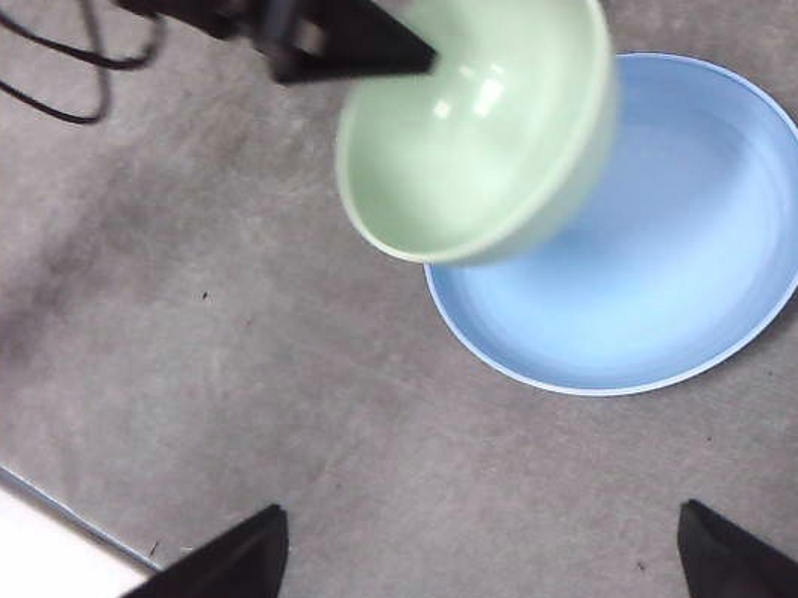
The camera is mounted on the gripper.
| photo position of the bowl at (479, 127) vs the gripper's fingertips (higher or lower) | higher |
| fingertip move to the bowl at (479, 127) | left 0.2 cm, then up 5.7 cm, then forward 26.4 cm |
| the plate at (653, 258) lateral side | right |
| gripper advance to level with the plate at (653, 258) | 25.2 cm |
